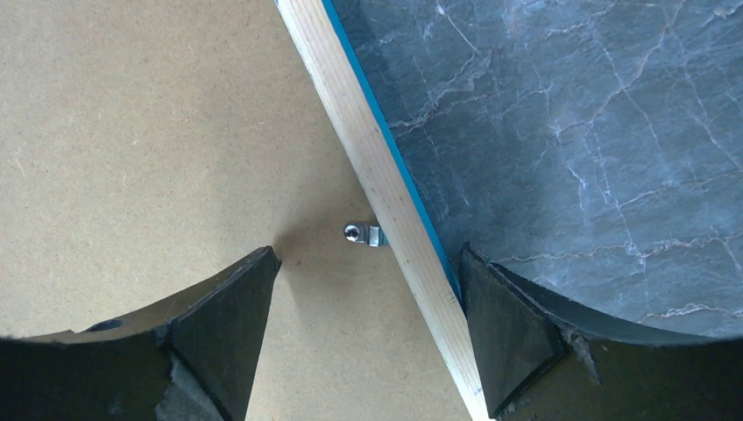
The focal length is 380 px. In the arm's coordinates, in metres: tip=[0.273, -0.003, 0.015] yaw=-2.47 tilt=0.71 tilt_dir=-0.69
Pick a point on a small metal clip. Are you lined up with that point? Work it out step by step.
Small metal clip: at (362, 232)
Spot straight below the gripper: (368, 249)
Error right in the picture ≈ -0.002 m
Error up in the picture ≈ 0.007 m
Picture right, in the arm's axes = (cos(yaw), sin(yaw)) = (cos(-2.47), sin(-2.47)) = (-0.783, -0.622)
Picture up, in the arm's axes = (-sin(yaw), cos(yaw)) = (0.622, -0.783)
Move = error right × picture right + error up × picture up = -0.002 × (-0.783, -0.622) + 0.007 × (0.622, -0.783) = (0.006, -0.004) m
Target = tip + move = (0.273, -0.003) + (0.006, -0.004) = (0.279, -0.007) m
Length of the move = √(0.006² + (-0.004)²) = 0.007 m
Lined up (within 0.02 m)? 0.007 < 0.02, so yes
